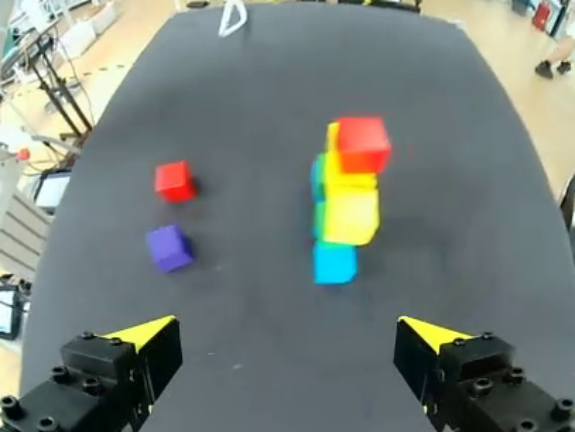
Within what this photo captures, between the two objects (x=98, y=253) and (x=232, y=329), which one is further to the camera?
(x=98, y=253)

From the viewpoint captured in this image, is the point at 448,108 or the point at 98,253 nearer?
the point at 98,253

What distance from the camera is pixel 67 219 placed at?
0.995 feet

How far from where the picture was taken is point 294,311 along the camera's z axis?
0.821 ft

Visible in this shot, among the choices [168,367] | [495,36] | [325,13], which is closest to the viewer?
[168,367]

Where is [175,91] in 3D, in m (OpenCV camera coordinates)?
(-0.168, -0.187, 0.399)

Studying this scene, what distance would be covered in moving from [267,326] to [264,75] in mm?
341

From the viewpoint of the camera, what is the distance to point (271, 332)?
0.242 meters

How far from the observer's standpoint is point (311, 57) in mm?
424

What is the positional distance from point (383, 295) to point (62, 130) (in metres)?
2.123

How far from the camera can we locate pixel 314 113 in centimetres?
36.1

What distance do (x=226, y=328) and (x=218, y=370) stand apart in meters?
0.039

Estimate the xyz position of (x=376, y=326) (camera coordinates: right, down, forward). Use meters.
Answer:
(0.077, 0.097, 0.240)

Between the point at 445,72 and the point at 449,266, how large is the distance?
0.345 meters

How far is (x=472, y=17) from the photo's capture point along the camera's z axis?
219.6 centimetres

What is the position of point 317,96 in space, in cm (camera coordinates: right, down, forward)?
(3.9, -16.0, 37.7)

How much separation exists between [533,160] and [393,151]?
234 millimetres

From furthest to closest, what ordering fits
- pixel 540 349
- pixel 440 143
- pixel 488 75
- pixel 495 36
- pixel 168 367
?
pixel 495 36, pixel 488 75, pixel 440 143, pixel 540 349, pixel 168 367

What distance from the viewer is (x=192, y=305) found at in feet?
0.835

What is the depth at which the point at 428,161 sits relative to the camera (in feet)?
1.055

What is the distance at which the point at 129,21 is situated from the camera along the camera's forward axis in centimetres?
223.7

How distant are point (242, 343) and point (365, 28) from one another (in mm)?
555

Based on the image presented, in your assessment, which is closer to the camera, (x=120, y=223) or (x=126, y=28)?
(x=120, y=223)
